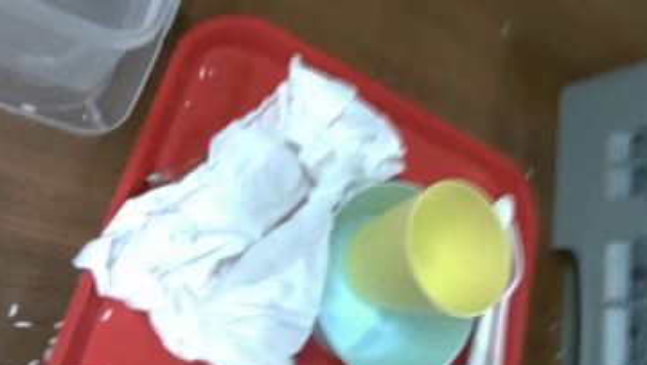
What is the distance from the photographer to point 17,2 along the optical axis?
0.227m

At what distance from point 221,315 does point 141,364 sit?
46 mm

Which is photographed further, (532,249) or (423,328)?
(532,249)

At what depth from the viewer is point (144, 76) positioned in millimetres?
340

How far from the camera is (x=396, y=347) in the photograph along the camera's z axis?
0.371m

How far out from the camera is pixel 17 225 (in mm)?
305

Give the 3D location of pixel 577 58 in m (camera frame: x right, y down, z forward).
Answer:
(0.255, -0.125, 0.559)

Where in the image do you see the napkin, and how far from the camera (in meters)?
(247,238), 0.339 meters

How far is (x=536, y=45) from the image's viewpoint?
0.530 meters

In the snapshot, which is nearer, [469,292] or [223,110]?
[469,292]

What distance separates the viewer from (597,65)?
575 mm

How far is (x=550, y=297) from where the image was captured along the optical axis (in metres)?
0.469

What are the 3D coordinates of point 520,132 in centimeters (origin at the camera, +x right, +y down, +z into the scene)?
(17.3, -4.4, 49.4)

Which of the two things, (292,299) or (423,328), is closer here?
(292,299)

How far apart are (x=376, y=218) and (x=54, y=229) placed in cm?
17.0

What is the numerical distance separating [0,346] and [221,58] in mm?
194

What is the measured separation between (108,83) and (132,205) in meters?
0.072

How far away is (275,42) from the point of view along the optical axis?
0.383 meters
